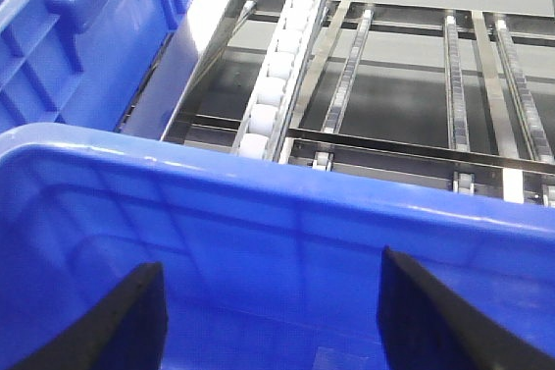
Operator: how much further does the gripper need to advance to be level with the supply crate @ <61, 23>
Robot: 24.1 centimetres
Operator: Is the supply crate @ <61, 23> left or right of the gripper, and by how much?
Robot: 14.0 centimetres to the left
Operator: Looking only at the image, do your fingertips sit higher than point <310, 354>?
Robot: yes
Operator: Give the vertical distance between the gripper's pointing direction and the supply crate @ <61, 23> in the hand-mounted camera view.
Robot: 4.3 centimetres up
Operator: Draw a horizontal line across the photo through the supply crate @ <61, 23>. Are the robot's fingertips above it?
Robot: no
